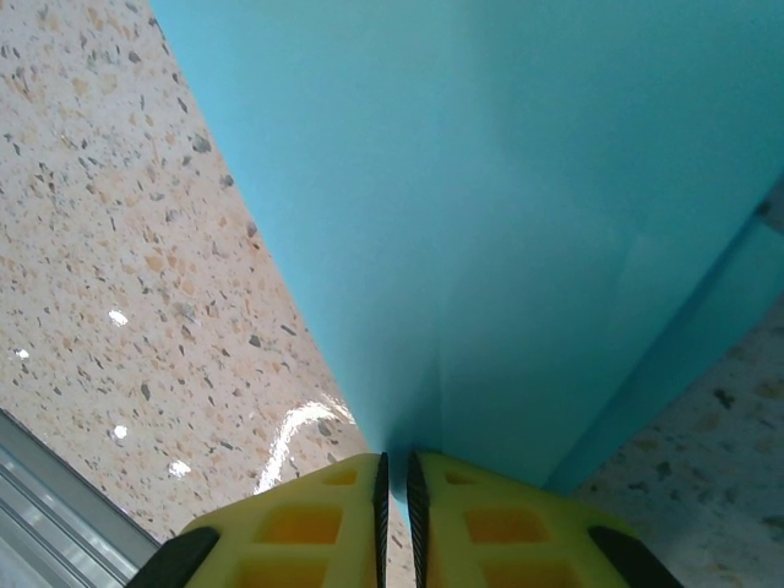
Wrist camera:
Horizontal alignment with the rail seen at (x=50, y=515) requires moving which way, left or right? left
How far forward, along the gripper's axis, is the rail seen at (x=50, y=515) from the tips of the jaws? 67 millimeters
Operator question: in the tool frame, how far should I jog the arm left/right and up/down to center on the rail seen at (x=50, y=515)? left by 143 millimeters, down by 95 millimeters
